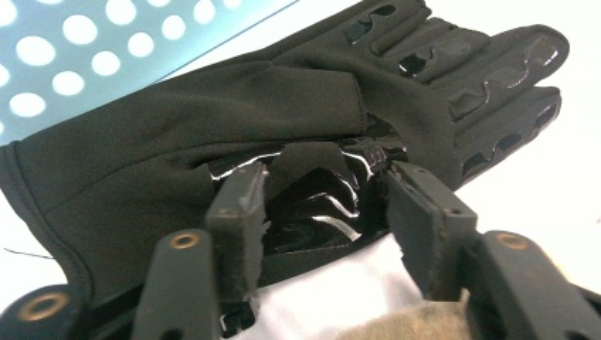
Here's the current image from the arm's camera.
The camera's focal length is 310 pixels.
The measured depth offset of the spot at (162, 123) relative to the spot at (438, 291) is 3.6 cm.
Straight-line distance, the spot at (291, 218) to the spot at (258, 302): 3.0 cm.
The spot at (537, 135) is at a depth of 12.0 cm.
